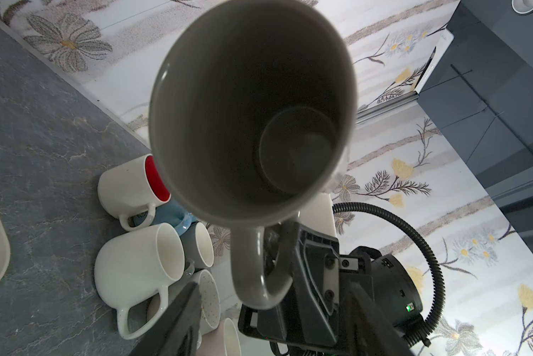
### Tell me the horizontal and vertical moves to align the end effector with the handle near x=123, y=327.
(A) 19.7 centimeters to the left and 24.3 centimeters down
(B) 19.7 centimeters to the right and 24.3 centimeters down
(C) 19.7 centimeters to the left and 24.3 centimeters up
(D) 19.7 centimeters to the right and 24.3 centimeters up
A

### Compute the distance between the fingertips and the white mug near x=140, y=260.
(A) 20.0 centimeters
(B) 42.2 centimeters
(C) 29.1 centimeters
C

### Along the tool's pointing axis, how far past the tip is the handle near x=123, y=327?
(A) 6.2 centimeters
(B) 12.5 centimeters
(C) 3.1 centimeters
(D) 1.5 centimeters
B

